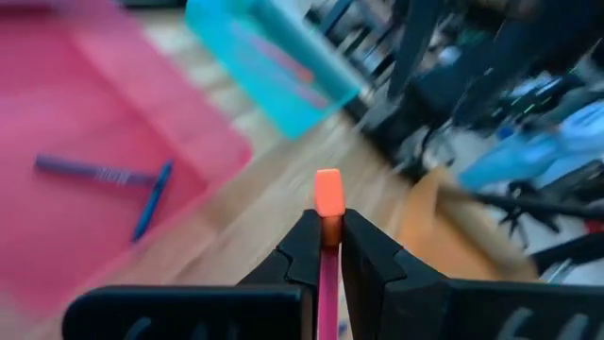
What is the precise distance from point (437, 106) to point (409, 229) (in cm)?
21.3

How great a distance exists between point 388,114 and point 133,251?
0.482 meters

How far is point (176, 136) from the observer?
12.30 inches

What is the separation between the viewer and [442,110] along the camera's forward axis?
511 mm

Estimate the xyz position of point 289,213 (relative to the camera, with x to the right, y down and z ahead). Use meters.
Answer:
(-0.017, 0.047, 0.354)

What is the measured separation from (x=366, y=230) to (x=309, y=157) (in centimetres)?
35.2

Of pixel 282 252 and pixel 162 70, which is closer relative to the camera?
pixel 282 252

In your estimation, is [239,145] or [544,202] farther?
[544,202]

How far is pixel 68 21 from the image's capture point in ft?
0.984

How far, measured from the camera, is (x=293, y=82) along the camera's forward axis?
1.732ft

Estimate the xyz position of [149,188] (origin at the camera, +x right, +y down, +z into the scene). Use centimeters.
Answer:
(-13.7, 1.4, 27.0)

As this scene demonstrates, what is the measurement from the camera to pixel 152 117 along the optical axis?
0.311 m

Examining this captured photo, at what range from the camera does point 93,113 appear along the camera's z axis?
276 millimetres

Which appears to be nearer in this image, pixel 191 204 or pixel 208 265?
pixel 208 265

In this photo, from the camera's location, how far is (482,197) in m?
0.552

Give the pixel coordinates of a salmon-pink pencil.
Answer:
(327, 247)

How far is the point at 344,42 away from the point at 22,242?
97.79 inches

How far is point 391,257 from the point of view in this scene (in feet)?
0.233
